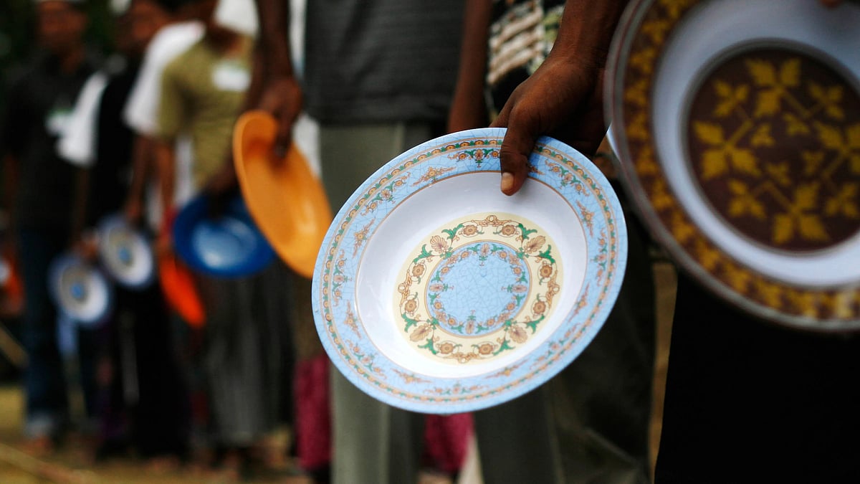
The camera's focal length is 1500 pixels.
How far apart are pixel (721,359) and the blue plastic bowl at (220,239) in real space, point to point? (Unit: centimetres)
170.7 cm
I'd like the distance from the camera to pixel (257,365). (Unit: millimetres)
4814 mm
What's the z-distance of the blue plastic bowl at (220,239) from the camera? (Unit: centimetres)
374.8 cm
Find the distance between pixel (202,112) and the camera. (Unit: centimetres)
478.7 cm
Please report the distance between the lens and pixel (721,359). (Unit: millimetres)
2366 mm
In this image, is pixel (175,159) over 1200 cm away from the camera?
No
